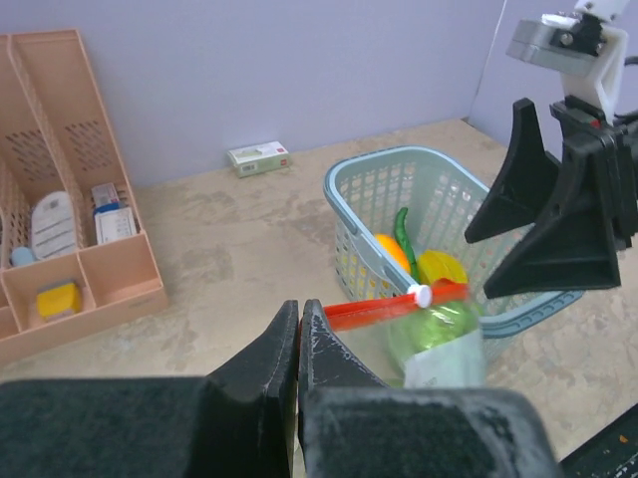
The surface at [612, 184] appears at a camera distance of twenty-one centimetres.
The direct distance between the surface at [249, 223] and the surface at [245, 142] works out to twenty-one centimetres.
The image puts the surface at [214, 102] at a depth of seventy-two centimetres.
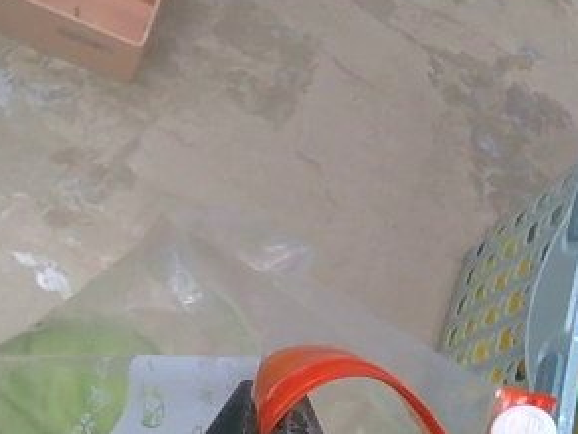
The surface at [563, 403] appears at a camera distance of thirty centimetres.
The direct distance between the surface at [432, 292] and the surface at [563, 403] works out to twenty centimetres.
The image puts the surface at [169, 244] at a depth of forty-four centimetres.
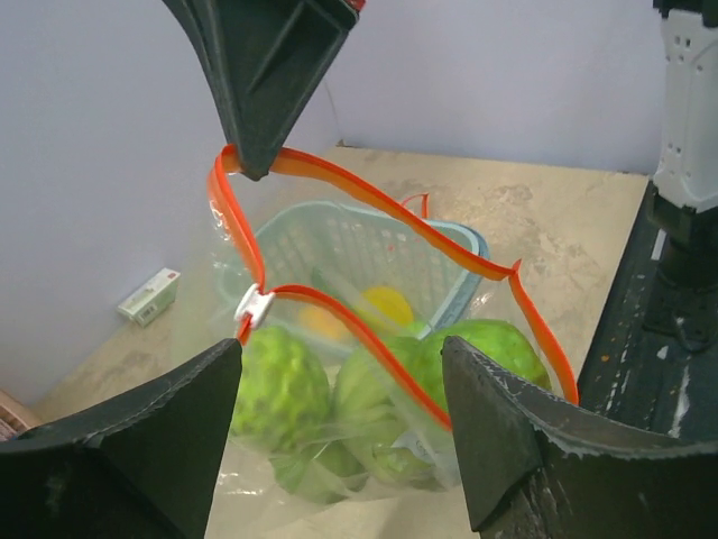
The surface at [646, 127] appears at a camera distance of seventy-two centimetres.
The direct distance between the surface at [646, 127] and the surface at [448, 20] works out to thirty-nine centimetres.
The image puts the surface at [448, 20] at a depth of seventy-nine centimetres.
